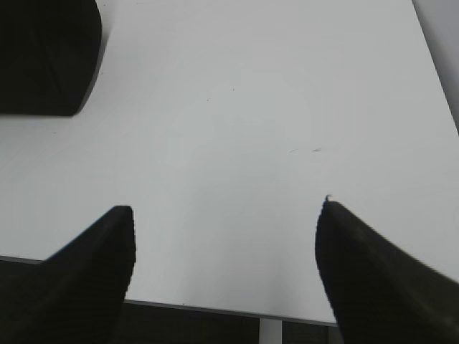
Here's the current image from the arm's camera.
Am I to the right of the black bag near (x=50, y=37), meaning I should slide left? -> yep
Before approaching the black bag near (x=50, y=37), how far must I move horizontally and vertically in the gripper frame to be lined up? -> Go 0.168 m left and 0.038 m up.
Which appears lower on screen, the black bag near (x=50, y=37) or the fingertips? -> The fingertips are lower in the camera image.
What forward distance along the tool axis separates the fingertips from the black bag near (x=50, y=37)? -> The black bag near (x=50, y=37): 0.270 m.
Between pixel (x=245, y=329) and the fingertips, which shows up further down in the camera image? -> Pixel (x=245, y=329) is further down in the camera image.
